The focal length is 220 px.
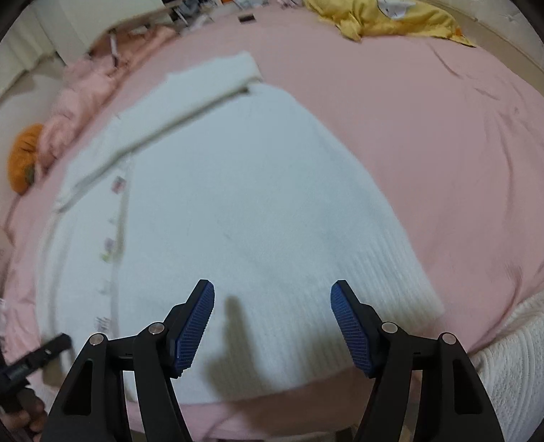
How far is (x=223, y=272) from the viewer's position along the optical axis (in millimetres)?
147

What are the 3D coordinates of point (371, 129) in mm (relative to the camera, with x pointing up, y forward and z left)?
(93, 193, -100)

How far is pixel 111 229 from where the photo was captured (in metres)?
0.20

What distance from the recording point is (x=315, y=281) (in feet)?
0.43

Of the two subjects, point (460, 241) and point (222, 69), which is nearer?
point (460, 241)

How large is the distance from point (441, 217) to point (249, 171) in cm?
16.3

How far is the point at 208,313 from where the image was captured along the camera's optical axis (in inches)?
4.11

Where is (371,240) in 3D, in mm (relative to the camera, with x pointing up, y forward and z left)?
(-12, 132, -64)

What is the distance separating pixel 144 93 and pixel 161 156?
384 millimetres

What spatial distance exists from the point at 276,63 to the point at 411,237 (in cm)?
34.9

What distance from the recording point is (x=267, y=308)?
5.08 inches

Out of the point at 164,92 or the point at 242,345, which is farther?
the point at 164,92

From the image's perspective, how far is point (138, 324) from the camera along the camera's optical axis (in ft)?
0.46

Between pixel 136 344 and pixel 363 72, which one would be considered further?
pixel 363 72

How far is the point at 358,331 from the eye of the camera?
0.245 feet

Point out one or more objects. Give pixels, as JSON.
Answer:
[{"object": "bunched pink cloth", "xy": [90, 92]}, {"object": "white textured knit sleeve", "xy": [523, 357]}]

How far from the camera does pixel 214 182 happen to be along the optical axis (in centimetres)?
19.1

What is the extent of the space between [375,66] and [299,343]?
37.7cm
